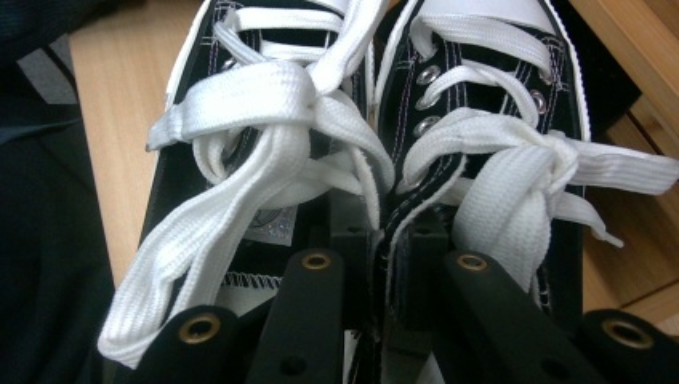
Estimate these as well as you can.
* **the surface at <56, 256> distance from viewpoint:** 0.32 m
* **depth to the surface at <655, 272>:** 0.30 m
* **the surface at <165, 285> vs the surface at <53, 183> farther:** The surface at <53, 183>
* **nearer to lens (the surface at <98, 317> / the surface at <281, 141>):** The surface at <281, 141>
* **the surface at <329, 108> depth estimate:** 0.08 m
